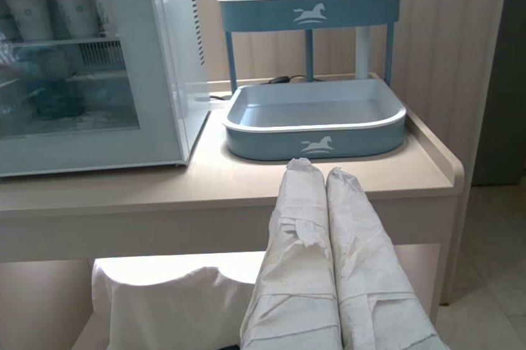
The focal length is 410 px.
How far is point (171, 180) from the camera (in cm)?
67.2
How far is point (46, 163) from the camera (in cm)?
68.5
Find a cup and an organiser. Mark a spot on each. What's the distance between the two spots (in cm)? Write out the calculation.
Cup: pixel (29, 14), depth ≈ 57.8 cm
Organiser: pixel (313, 128), depth ≈ 68.5 cm
Offset in the image plane ≈ 43.6 cm
Depth offset = 68.5 − 57.8 = 10.7 cm
Straight-line distance = √(offset in the image plane² + depth offset²) = √(43.6² + 10.7²) = 44.9 cm
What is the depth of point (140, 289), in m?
0.840
